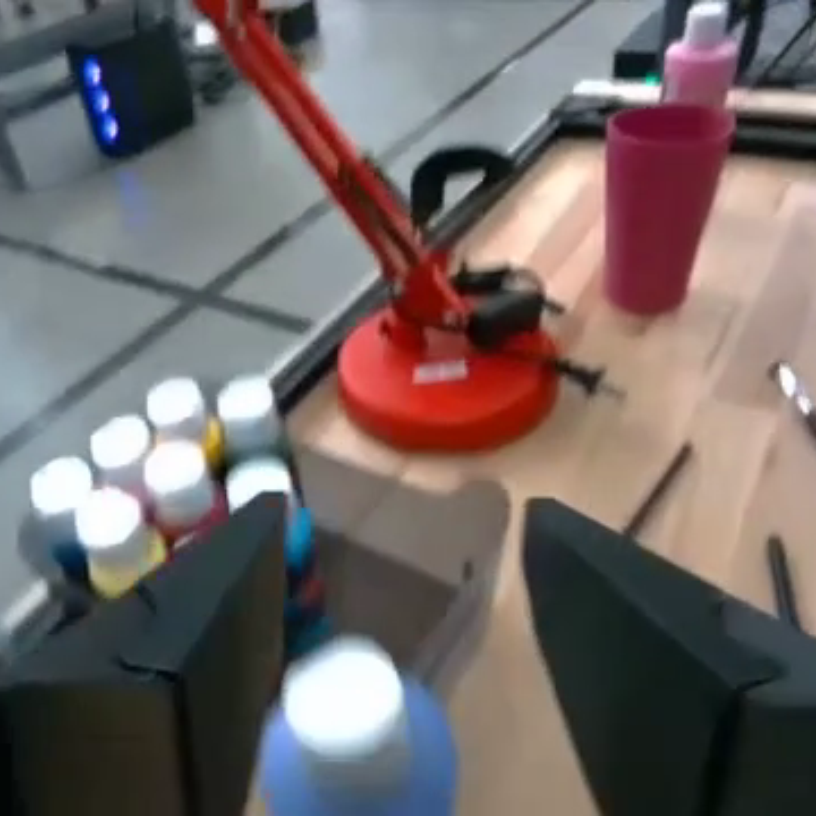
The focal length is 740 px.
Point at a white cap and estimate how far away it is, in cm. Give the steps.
Pixel: (345, 715)
Edge pixels: (286, 722), (405, 706)
Size in the image = √((405 - 286)² + (722 - 706)²) = 120 px
Actual size ≈ 2.6 cm
Distance from the camera = focal length × actual size / size in the image = 740 × 2.6 / 120 = 16.0 cm
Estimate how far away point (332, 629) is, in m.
0.364
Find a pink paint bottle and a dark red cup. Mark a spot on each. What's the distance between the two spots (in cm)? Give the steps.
Pink paint bottle: pixel (703, 55), depth ≈ 54.6 cm
Dark red cup: pixel (658, 146), depth ≈ 44.9 cm
Gap across the image ≈ 12.9 cm
Depth gap = 54.6 - 44.9 = 9.7 cm
Straight-line distance = √(gap across the image² + depth gap²) = √(12.9² + 9.7²) = 16.1 cm
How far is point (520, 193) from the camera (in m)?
0.703
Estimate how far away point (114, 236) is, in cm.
272.3
